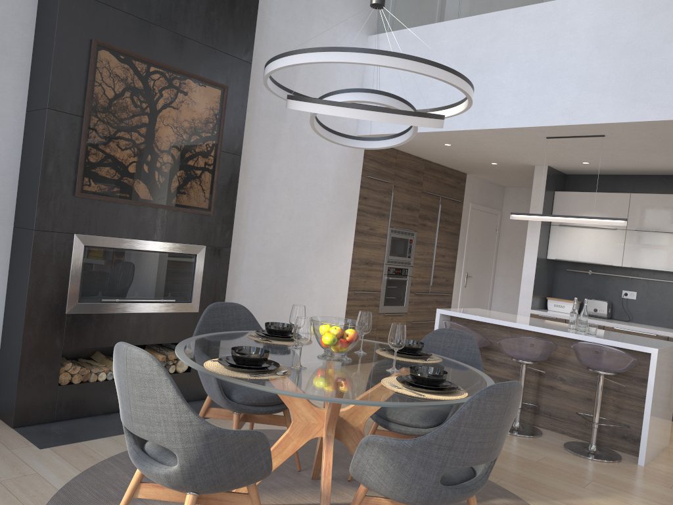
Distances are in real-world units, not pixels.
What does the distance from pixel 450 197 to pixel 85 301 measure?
16.8 ft

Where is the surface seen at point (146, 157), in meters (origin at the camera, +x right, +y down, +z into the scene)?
(-1.30, -0.65, 3.99)

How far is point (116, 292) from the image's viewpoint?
3945 mm

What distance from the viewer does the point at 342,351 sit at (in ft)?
9.04

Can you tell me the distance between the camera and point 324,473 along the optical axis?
2.56 meters

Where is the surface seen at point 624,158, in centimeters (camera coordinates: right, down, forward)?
(285, -93, 576)

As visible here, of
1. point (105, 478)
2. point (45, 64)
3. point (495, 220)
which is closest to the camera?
point (105, 478)

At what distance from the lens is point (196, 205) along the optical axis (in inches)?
171

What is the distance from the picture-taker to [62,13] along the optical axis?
3503 millimetres

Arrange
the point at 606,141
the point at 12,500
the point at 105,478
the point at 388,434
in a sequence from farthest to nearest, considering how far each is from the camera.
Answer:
the point at 606,141 > the point at 388,434 > the point at 105,478 > the point at 12,500

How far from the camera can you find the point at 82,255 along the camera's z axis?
12.2 ft

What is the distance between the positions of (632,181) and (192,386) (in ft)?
17.2

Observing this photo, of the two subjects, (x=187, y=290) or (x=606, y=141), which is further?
(x=606, y=141)

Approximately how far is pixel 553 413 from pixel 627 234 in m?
2.51

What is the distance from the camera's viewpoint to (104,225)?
383 cm

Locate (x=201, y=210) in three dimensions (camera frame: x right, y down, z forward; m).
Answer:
(-1.01, -0.32, 4.37)

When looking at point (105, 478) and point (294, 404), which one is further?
point (105, 478)

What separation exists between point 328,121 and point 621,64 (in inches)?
103

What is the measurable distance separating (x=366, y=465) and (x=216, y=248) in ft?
8.69

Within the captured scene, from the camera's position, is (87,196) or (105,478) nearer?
(105,478)

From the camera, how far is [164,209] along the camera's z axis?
4.15 meters

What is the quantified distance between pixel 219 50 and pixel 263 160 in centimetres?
111

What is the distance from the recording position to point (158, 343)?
4216 mm
